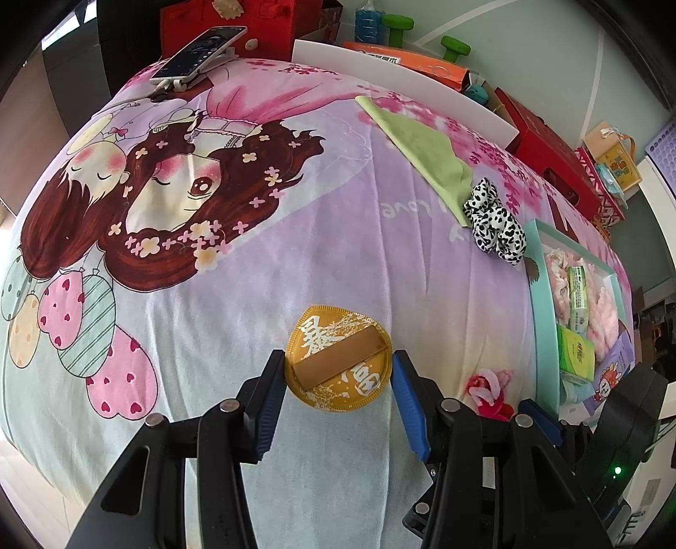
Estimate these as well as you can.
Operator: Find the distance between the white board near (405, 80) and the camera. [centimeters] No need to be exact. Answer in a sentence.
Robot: The white board near (405, 80) sits 30 centimeters from the camera.
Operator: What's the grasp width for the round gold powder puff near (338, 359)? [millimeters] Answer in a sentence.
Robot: The real-world width of the round gold powder puff near (338, 359) is close to 50 millimeters.
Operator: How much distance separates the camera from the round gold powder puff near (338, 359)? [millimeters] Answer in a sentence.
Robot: In this image, the depth of the round gold powder puff near (338, 359) is roughly 113 millimeters.
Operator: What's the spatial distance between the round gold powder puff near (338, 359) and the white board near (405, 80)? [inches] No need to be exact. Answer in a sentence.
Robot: As the crow flies, the round gold powder puff near (338, 359) to the white board near (405, 80) is 17 inches.
